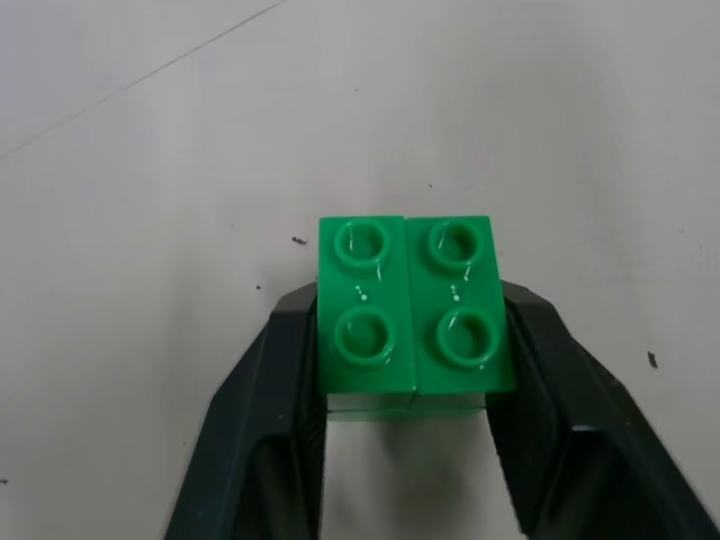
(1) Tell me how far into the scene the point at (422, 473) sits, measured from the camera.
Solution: 97 mm.
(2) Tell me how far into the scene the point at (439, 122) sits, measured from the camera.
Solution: 138 mm.
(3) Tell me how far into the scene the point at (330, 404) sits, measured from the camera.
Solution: 82 mm.
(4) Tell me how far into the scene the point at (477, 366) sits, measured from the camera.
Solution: 71 mm.
